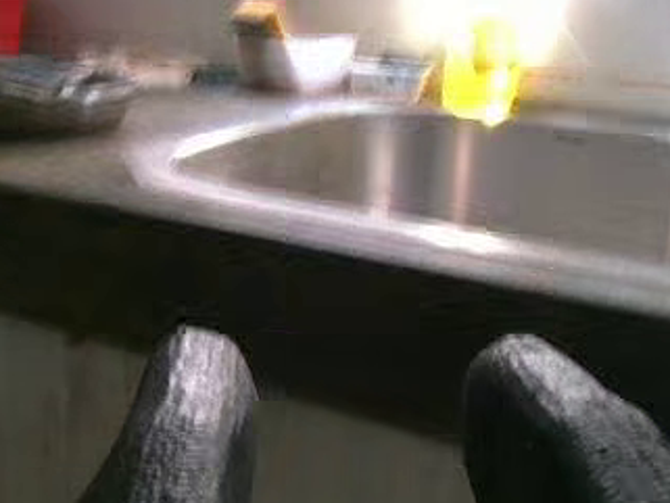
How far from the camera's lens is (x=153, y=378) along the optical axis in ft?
0.291

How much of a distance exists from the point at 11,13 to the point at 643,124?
0.701 meters

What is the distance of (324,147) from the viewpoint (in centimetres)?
78.1

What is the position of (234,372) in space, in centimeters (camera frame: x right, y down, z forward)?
(-1.1, 1.3, 9.0)

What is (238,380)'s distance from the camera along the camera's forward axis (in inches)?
3.50

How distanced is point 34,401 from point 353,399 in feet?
0.787

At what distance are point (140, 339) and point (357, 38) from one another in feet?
1.937

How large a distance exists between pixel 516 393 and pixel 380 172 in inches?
29.53

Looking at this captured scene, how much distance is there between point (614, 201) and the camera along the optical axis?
809 mm

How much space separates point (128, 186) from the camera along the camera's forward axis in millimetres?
474

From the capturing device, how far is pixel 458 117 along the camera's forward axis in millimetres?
845

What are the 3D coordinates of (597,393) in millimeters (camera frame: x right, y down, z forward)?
(26, 14, 85)

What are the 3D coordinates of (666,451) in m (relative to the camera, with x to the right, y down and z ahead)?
(0.030, 0.018, 0.077)

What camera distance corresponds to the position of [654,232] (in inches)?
31.45

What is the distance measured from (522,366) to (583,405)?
0.44 inches

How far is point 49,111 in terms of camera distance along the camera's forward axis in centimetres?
57.7

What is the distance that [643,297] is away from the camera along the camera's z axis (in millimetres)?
345

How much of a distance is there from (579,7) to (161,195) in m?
0.554
